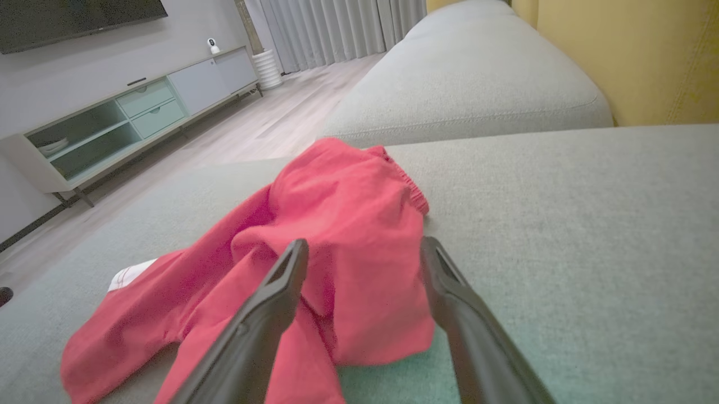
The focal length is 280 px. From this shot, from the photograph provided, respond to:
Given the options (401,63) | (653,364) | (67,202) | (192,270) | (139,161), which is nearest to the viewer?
(653,364)

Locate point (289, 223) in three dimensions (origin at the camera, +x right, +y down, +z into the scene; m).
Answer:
(-0.041, -0.001, 0.162)

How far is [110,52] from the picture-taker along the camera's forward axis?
188.6 centimetres

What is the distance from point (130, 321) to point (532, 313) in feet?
0.806

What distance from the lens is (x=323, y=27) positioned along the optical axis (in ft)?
10.597

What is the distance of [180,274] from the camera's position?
18.7 centimetres

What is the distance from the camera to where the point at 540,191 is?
209 millimetres

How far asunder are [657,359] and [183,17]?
3402 mm

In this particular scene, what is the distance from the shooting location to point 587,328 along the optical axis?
129 mm

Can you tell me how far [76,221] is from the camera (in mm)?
1508

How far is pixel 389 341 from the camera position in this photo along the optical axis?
13.2 cm

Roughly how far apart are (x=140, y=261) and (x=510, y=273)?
0.345 m

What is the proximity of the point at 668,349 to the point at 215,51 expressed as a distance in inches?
134.15

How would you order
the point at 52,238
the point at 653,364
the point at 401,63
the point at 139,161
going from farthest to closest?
the point at 139,161, the point at 52,238, the point at 401,63, the point at 653,364

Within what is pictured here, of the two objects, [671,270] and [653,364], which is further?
[671,270]

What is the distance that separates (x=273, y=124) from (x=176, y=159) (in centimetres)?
72.6

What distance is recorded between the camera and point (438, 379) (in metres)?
0.132

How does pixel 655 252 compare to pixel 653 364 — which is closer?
pixel 653 364

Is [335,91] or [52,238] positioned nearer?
[52,238]

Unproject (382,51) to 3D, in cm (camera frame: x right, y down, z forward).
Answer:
(26.7, -204.4, 324.4)

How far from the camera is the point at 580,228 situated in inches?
6.79

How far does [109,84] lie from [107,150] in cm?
55.2

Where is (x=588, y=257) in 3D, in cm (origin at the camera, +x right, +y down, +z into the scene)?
(13.1, 1.9, 15.6)
